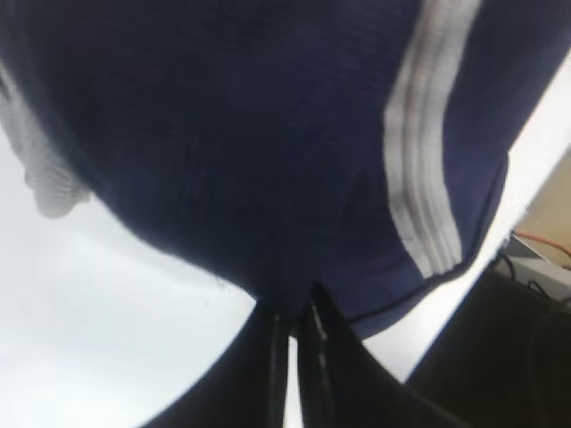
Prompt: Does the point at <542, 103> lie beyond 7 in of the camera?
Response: Yes.

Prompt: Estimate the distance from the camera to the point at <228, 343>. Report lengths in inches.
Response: 12.4 in.

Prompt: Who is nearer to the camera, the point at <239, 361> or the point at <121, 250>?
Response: The point at <239, 361>.

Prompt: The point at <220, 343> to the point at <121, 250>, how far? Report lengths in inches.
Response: 3.9 in.

